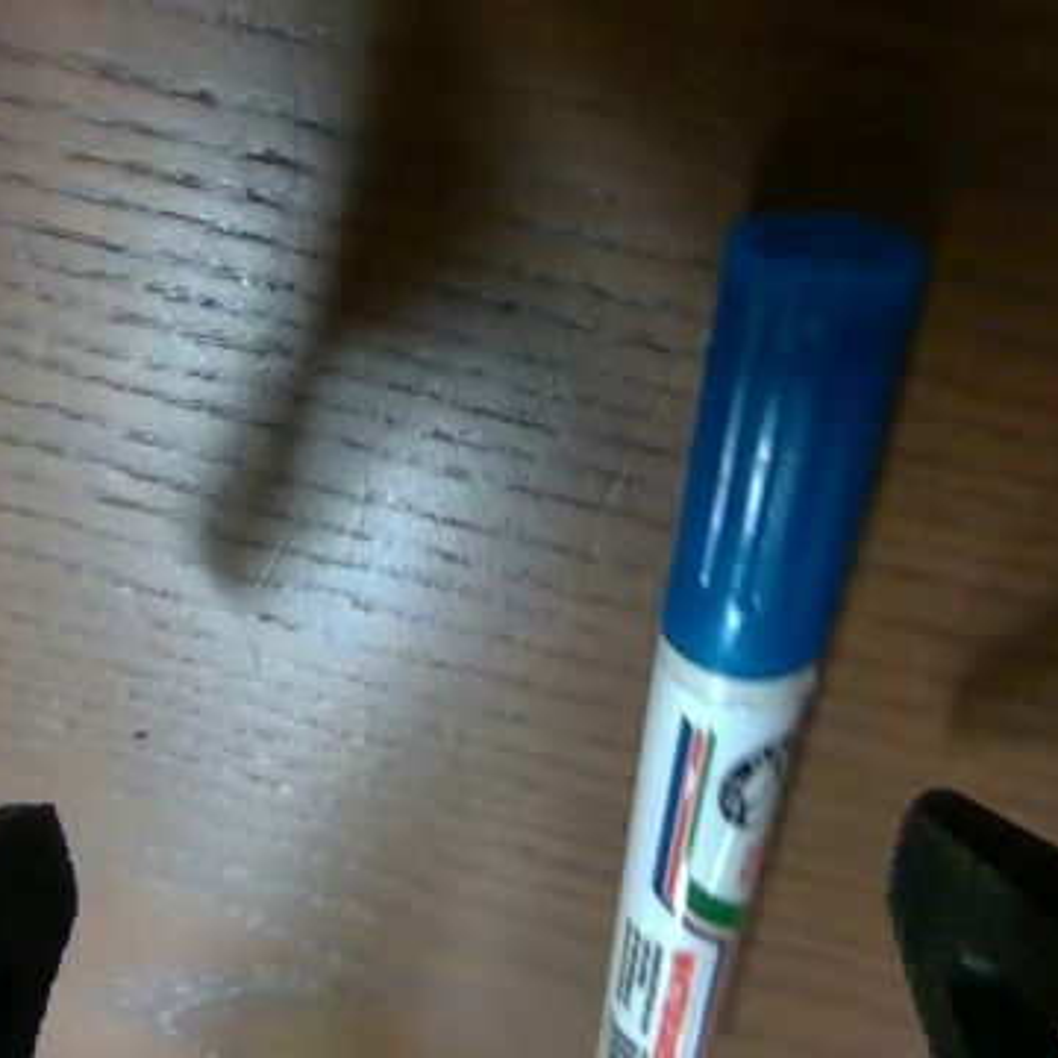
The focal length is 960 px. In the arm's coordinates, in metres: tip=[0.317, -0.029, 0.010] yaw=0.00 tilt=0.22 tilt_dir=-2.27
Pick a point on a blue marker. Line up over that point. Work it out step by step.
Blue marker: at (824, 274)
Spot straight below the gripper: (501, 704)
Error right in the picture ≈ 0.024 m
Error up in the picture ≈ 0.060 m
Picture right, in the arm's axes = (cos(yaw), sin(yaw)) = (cos(0.00), sin(0.00)) = (1.000, 0.000)
Picture up, in the arm's axes = (-sin(yaw), cos(yaw)) = (0.000, 1.000)
Move = error right × picture right + error up × picture up = 0.024 × (1.000, 0.000) + 0.060 × (0.000, 1.000) = (0.024, 0.060) m
Goal = tip + move = (0.317, -0.029) + (0.024, 0.060) = (0.341, 0.031) m
Length of the move = √(0.024² + 0.060²) = 0.065 m
Lined up before moving (within 0.02 m)? 0.065 ≥ 0.02, so no
